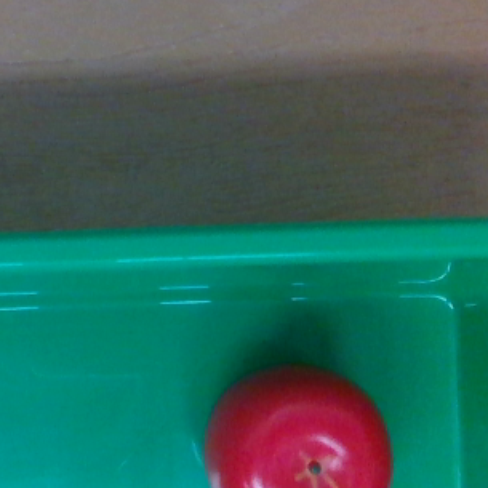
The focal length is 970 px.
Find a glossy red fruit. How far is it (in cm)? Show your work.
Position in the image: (296, 439)
Endpoints: (205, 460), (391, 460)
Span in pixels = 391 - 205 = 186 px
True span ~ 7.3 cm
Distance = focal length * true span / span in pixels = 970 * 7.3 / 186 = 38.1 cm
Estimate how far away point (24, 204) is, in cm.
44.2
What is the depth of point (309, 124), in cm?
44.3
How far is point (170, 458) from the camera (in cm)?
44.4
